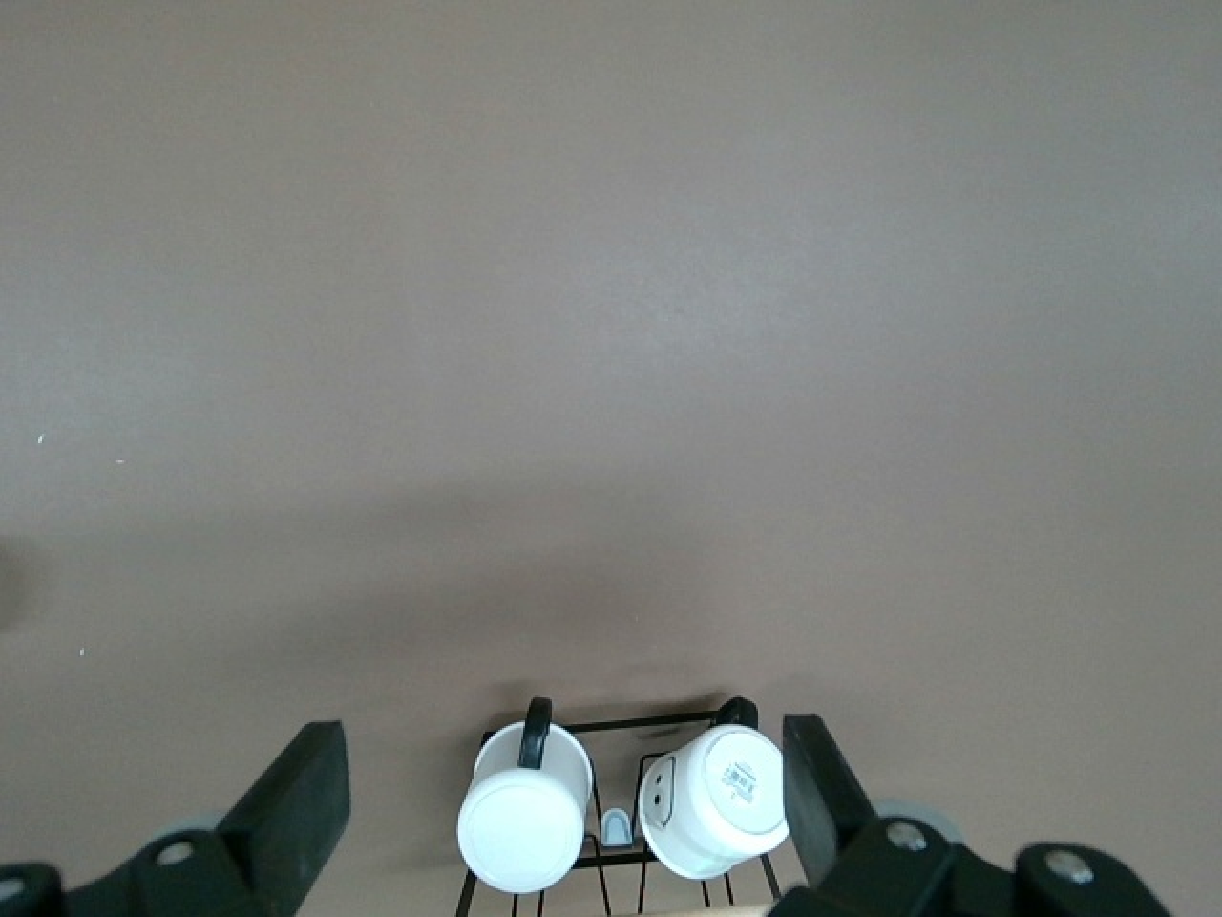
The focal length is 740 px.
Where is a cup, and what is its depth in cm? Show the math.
Location: (527, 797)
Endpoints: (472, 778), (585, 814)
Apparent size = √((585 − 472)² + (814 − 778)²) = 119 px
Real size ≈ 8.3 cm
Depth = focal length × real size / apparent size = 740 × 8.3 / 119 = 51.6 cm
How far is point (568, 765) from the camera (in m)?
0.56
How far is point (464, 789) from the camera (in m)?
0.66
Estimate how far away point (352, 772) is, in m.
0.66
